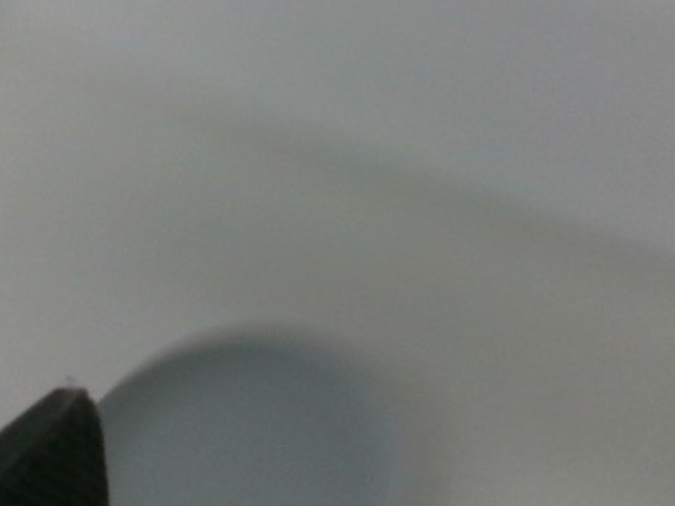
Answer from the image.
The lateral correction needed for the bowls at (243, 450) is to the left.
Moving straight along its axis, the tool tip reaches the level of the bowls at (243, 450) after 36.2 cm.
